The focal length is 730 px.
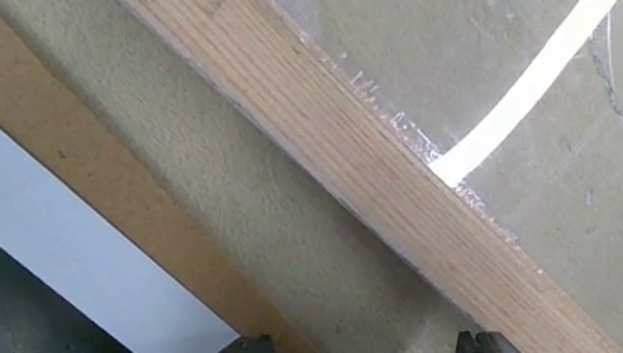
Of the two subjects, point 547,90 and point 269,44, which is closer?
point 269,44

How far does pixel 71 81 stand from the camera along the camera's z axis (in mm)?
140

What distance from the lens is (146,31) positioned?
0.142 metres

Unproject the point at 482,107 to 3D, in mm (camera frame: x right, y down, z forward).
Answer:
(38, -15, 158)

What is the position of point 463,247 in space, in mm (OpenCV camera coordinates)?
(32, 15, 148)

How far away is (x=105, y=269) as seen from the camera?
0.144m

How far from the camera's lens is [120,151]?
0.464 feet

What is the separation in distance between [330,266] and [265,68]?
0.149ft

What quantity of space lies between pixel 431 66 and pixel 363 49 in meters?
0.015

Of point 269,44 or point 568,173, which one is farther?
point 568,173

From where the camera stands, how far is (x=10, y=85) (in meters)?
0.136

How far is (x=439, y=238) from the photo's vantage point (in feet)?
0.482

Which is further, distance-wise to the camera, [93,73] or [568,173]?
[568,173]

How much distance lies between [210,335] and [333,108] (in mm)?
53

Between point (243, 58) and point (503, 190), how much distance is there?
2.62 inches

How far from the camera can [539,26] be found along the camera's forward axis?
0.158 m

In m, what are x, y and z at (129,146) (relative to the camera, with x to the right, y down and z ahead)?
(-0.034, -0.005, 0.144)

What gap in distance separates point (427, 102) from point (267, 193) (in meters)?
0.039

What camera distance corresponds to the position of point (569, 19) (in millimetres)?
159

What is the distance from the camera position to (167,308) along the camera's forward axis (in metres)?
0.148
